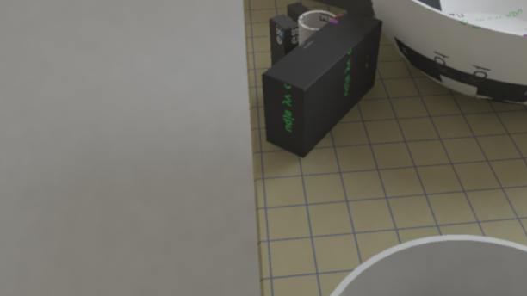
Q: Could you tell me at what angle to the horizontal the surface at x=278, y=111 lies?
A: 90°
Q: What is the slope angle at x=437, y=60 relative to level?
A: 71°
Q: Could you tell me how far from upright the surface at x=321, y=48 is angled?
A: 90°
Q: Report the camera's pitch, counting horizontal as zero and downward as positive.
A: 42°
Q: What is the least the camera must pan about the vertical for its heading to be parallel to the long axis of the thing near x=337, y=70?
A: 40°
